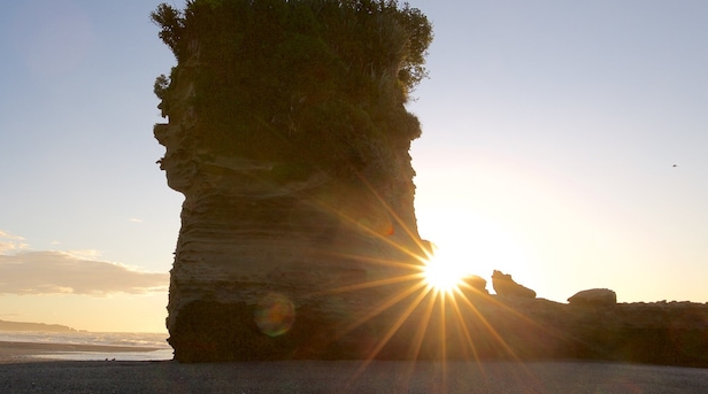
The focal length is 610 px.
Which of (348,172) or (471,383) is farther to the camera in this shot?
(348,172)

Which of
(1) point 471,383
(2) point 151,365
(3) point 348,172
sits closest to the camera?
(1) point 471,383

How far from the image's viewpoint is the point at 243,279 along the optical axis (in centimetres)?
1828

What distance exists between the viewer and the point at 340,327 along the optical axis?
1886 cm

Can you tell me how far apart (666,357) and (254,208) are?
597 inches

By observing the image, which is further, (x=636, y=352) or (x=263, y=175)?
(x=636, y=352)

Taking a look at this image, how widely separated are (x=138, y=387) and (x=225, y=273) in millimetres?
6828

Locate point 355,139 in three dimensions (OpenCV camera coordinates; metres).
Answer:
(0.01, -1.89, 19.80)

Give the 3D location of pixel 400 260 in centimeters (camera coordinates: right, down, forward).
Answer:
(155, 215, 2155)

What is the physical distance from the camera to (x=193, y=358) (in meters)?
17.9

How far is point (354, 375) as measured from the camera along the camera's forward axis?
14.3 meters

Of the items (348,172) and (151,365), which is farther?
(348,172)

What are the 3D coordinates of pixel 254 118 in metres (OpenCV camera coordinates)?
(-3.22, -2.52, 19.23)

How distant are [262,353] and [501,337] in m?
7.98

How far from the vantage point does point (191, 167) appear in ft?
64.2

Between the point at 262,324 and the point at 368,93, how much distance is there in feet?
28.3

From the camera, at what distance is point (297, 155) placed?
19428 mm

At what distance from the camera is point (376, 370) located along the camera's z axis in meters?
15.5

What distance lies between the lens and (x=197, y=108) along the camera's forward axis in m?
18.9

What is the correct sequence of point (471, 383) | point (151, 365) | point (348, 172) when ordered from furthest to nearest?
1. point (348, 172)
2. point (151, 365)
3. point (471, 383)

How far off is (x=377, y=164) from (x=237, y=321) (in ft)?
22.2

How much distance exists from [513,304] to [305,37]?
1154 centimetres

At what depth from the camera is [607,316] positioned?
2247cm
